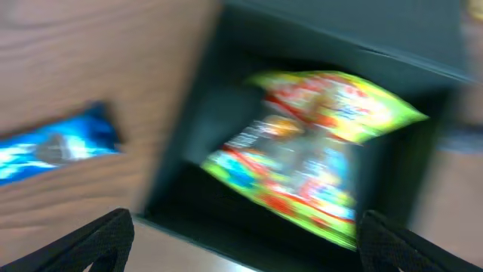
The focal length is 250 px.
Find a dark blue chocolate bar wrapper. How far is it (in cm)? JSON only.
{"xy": [79, 138], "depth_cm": 23.1}
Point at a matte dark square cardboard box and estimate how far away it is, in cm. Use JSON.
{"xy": [386, 47], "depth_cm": 17.5}
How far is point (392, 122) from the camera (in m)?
0.209
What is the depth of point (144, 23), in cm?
27.6
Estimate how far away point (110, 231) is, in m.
0.084
